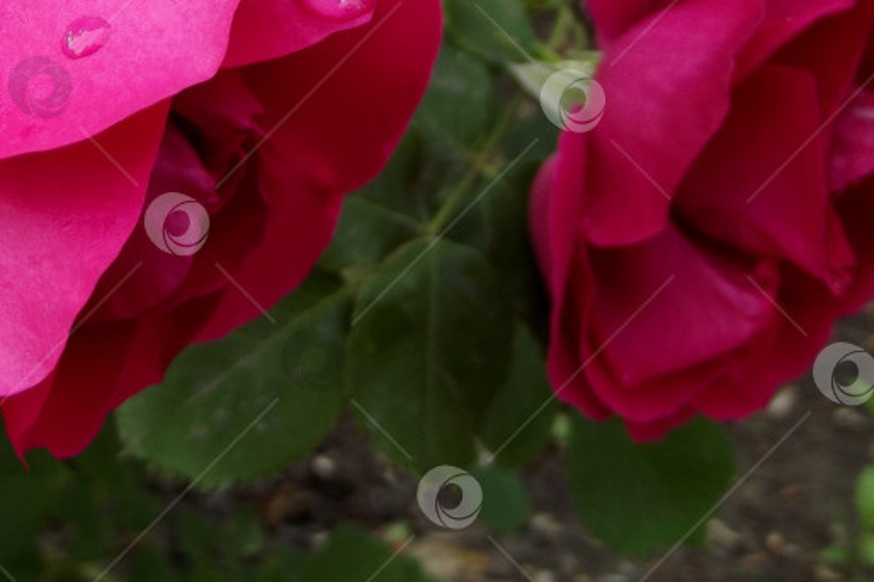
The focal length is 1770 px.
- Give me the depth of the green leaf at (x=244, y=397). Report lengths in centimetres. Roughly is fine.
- Roughly 19 cm.
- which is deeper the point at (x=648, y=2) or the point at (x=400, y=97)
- The point at (x=648, y=2).
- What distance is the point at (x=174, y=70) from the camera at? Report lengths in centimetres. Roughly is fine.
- Roughly 11 cm.
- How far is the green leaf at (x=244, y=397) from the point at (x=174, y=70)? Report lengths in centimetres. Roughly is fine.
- Roughly 8 cm.
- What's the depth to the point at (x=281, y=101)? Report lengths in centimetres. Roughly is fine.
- Roughly 14 cm.
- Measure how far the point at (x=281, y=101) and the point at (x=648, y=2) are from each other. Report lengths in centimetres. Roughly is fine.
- Roughly 5 cm.
